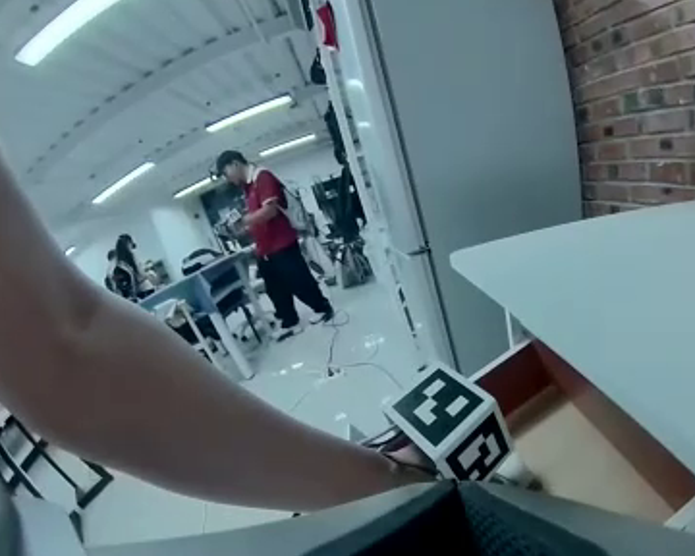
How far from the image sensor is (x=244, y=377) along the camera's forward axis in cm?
219.9

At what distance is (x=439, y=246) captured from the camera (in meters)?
0.733

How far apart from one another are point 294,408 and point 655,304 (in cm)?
170.2

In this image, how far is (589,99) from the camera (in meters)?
0.626

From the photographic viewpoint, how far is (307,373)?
6.272ft

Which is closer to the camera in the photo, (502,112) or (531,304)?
(531,304)

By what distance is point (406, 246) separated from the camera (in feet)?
2.459

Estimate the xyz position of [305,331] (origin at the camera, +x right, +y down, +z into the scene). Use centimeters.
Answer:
(-37.6, 45.8, 265.4)

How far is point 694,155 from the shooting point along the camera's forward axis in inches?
13.34

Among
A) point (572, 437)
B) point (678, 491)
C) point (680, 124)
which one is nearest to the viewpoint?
point (678, 491)

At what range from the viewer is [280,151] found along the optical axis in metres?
4.777

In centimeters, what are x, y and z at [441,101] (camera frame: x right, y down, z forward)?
(19.4, -43.5, 65.1)

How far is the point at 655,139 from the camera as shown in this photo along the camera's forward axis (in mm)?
438

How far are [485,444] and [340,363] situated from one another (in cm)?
177.2

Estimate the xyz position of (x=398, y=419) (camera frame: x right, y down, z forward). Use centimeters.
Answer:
(2.9, 9.2, 17.6)

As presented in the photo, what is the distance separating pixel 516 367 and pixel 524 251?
177 millimetres

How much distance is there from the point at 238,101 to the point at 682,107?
5205mm

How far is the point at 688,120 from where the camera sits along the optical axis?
33.3 centimetres

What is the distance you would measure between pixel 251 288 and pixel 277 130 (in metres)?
2.999

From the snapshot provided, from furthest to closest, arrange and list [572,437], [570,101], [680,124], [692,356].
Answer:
[570,101]
[680,124]
[572,437]
[692,356]

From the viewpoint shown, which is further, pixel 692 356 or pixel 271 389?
pixel 271 389

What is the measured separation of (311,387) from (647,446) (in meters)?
1.734

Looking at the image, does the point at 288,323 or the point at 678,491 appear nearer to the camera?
the point at 678,491
